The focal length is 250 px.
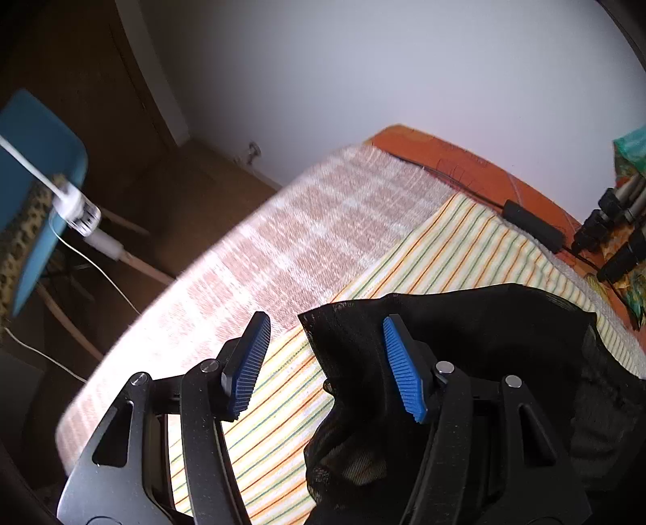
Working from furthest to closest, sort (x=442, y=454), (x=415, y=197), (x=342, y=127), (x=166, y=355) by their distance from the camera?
(x=342, y=127) → (x=415, y=197) → (x=166, y=355) → (x=442, y=454)

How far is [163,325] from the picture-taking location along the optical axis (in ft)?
0.541

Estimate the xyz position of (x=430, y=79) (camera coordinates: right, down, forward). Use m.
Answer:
(0.112, -0.193, 0.195)

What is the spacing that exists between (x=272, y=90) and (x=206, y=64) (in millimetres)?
303

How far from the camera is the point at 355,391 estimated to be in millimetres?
121

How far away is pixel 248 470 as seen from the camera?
0.106 metres

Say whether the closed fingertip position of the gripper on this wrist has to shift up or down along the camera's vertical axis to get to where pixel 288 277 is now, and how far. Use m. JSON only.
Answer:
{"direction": "up", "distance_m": 0.026}

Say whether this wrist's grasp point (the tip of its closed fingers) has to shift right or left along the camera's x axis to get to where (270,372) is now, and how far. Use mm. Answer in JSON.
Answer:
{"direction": "left", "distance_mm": 34}

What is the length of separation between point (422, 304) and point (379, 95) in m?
0.264

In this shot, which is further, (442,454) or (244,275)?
(244,275)

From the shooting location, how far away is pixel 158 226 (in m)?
0.810

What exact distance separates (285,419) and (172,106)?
53.60 inches

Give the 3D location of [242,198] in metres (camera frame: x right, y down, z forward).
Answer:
(-0.271, -0.212, 0.786)

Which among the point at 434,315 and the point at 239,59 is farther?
the point at 239,59

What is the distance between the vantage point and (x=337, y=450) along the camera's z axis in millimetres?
106

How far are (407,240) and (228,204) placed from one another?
0.746m

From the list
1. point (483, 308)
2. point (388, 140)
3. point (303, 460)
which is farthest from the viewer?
point (388, 140)

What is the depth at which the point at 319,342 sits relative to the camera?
13.8cm

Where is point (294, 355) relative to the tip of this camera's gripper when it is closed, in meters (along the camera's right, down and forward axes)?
(-0.019, 0.020, 0.013)

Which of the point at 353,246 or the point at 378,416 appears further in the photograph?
the point at 353,246

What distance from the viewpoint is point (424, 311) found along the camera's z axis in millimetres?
137

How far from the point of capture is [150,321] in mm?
169

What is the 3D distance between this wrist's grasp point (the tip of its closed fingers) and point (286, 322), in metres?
0.036

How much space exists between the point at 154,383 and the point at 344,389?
0.311ft

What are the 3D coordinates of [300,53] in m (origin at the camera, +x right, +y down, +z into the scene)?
(-0.035, -0.311, 0.277)

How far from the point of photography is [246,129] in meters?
0.600

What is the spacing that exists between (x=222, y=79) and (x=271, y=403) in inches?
26.97
